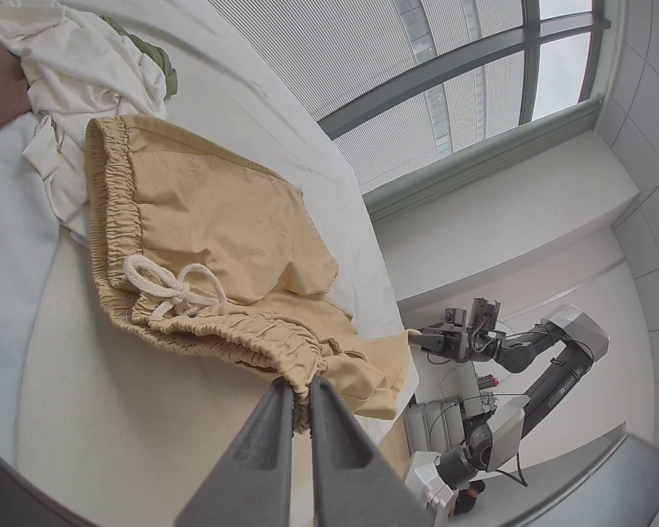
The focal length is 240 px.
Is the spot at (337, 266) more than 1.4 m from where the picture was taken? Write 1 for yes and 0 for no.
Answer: 0
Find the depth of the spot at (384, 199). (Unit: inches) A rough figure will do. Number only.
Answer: 75
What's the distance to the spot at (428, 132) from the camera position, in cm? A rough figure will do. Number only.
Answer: 152
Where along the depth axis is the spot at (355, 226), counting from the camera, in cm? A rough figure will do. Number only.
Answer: 97
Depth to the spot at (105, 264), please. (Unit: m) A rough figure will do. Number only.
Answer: 0.12
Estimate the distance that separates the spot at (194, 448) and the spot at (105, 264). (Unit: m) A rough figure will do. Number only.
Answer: 0.17
